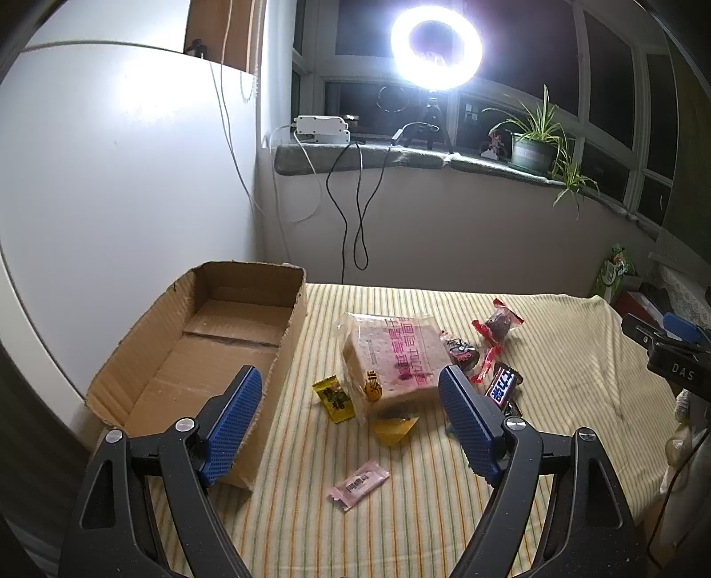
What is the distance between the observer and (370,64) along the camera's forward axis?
98.8 cm

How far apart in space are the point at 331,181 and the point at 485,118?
1.093 m

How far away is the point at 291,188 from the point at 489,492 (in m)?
0.710

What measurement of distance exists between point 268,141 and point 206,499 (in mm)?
773

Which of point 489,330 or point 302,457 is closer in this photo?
point 302,457

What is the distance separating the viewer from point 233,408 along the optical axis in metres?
0.083

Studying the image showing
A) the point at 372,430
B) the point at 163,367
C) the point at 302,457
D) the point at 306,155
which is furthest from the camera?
the point at 306,155

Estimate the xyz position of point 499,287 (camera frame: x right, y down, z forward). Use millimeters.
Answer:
(469, -22, 767)

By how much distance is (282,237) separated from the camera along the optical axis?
72.9 centimetres

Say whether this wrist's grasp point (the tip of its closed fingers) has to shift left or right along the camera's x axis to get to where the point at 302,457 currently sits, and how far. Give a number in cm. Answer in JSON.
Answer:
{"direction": "left", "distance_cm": 4.0}

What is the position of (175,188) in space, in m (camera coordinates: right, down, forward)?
(-0.260, -0.158, 0.324)

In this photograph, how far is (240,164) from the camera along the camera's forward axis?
0.526 m

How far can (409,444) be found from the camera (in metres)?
0.215

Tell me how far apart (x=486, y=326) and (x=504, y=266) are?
51.4 cm

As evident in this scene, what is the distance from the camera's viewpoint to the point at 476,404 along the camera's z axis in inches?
3.13

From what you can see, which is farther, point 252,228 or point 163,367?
point 252,228

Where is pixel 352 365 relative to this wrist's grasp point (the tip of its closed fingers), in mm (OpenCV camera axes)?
(2, 26, 99)

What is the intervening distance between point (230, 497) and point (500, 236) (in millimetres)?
806

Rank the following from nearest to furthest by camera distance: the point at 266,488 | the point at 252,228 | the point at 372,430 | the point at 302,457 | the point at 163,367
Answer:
the point at 266,488 < the point at 302,457 < the point at 372,430 < the point at 163,367 < the point at 252,228

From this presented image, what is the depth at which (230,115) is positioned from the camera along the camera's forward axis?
427 mm

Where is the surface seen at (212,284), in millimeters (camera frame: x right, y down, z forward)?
(-203, -16, 367)

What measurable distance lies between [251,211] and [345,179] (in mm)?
247

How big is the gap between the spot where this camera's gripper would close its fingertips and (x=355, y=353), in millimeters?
99

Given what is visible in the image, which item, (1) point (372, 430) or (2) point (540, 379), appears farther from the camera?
(2) point (540, 379)

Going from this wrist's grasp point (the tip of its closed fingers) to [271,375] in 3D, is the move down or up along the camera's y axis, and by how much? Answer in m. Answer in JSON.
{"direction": "down", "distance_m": 0.029}

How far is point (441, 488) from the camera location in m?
0.176

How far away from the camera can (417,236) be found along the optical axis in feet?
2.288
